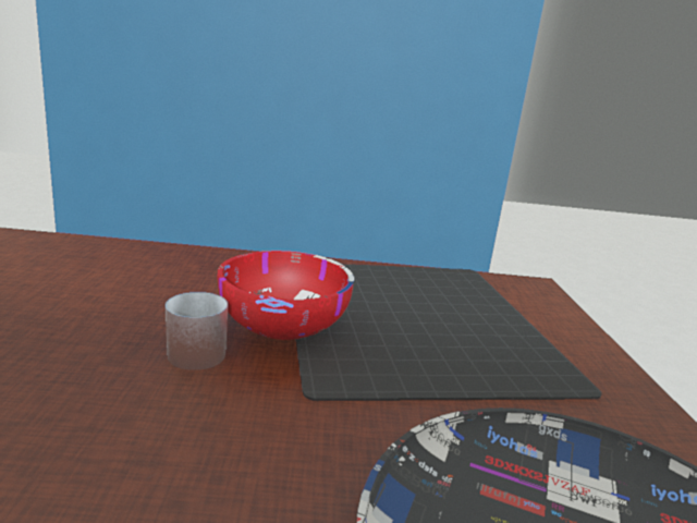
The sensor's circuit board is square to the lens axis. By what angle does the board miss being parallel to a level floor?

70 degrees

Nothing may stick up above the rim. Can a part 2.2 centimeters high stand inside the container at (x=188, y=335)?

Yes

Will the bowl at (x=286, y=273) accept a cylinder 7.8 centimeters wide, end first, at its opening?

Yes

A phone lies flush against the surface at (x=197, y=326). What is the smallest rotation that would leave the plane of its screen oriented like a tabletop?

90 degrees

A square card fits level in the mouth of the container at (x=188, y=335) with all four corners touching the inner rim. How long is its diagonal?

4.6 centimeters

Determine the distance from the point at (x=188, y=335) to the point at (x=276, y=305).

7.0 centimeters

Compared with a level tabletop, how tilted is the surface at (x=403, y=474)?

26 degrees

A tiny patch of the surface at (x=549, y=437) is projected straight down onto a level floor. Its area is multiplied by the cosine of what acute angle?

25 degrees

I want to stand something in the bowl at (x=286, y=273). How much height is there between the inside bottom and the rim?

4.9 centimeters

